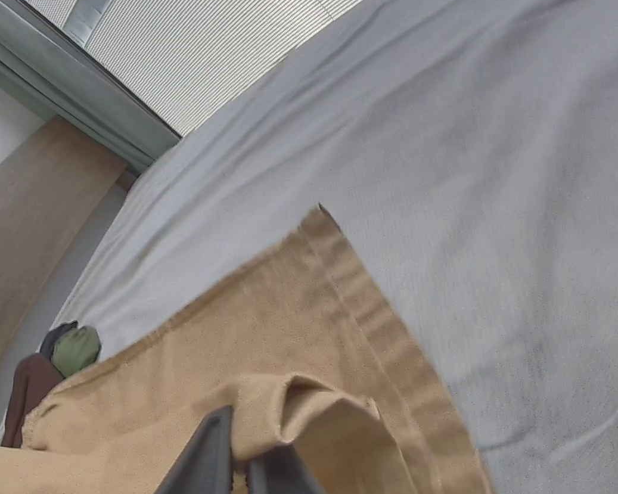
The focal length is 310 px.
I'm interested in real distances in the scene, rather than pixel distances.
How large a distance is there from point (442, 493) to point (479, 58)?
0.321 metres

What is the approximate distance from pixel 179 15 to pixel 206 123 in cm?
41.6

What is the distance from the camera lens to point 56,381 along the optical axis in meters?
0.335

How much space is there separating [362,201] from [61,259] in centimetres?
107.7

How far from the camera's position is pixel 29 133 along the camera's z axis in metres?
0.886

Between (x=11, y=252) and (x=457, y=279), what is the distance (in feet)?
3.716

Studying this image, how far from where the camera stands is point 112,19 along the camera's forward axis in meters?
0.821

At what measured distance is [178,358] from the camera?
26.0cm

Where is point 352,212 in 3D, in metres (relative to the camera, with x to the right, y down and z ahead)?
(0.034, -0.026, 0.240)

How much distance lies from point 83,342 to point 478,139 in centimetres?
54.1

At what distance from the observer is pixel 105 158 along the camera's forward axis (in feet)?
3.575

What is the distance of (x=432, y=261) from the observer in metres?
0.173

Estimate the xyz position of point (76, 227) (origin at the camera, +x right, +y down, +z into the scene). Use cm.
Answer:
(-82.7, -7.2, 90.5)

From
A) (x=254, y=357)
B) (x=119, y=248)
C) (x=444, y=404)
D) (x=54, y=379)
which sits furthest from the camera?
(x=119, y=248)

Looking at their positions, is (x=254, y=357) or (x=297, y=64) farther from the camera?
(x=297, y=64)

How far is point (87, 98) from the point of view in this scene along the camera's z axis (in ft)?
2.954

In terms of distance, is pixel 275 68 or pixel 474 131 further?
pixel 275 68

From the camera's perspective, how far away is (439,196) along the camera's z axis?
19.7 cm

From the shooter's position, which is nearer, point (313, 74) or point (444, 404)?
point (444, 404)

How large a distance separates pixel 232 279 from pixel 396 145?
184 mm

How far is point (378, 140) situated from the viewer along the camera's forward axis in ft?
0.899

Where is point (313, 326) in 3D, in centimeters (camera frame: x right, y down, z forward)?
(0.4, 5.0, 19.3)

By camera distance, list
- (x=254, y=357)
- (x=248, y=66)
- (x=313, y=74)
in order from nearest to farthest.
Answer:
(x=254, y=357)
(x=313, y=74)
(x=248, y=66)
